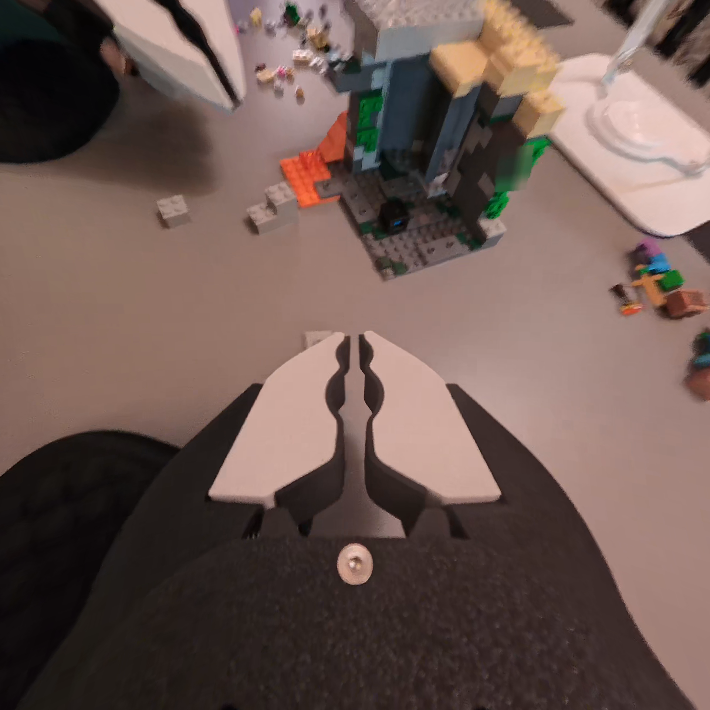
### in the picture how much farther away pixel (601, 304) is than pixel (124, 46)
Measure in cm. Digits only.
6.8

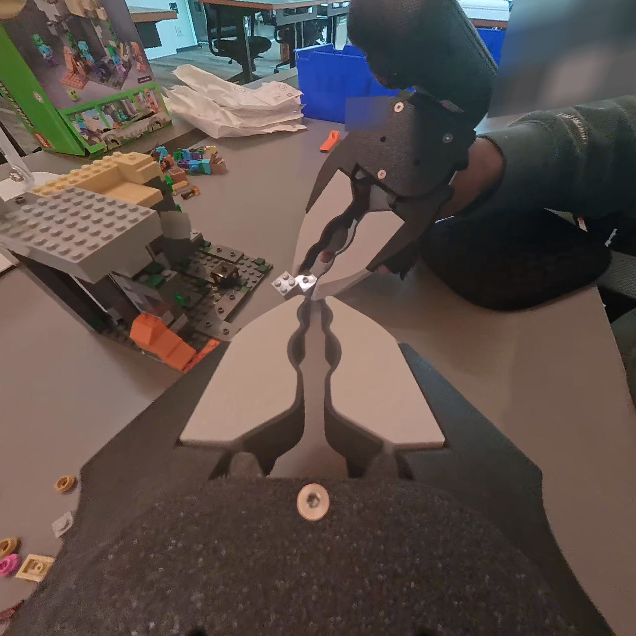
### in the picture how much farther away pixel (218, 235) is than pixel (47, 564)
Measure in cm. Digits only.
16.9

